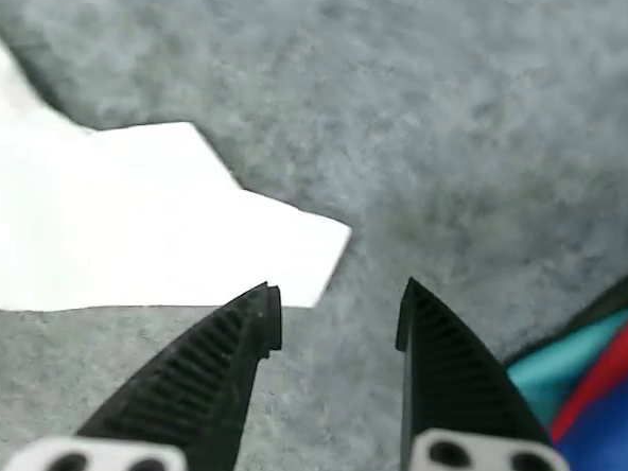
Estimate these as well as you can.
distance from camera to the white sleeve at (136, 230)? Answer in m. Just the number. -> 0.157
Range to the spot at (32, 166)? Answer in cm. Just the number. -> 14.6
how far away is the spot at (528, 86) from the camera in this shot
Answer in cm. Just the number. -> 12.5
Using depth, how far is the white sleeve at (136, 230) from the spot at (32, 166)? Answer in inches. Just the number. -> 1.4
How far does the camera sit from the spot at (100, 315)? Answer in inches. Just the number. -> 7.1
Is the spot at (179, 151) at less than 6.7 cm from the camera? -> No.
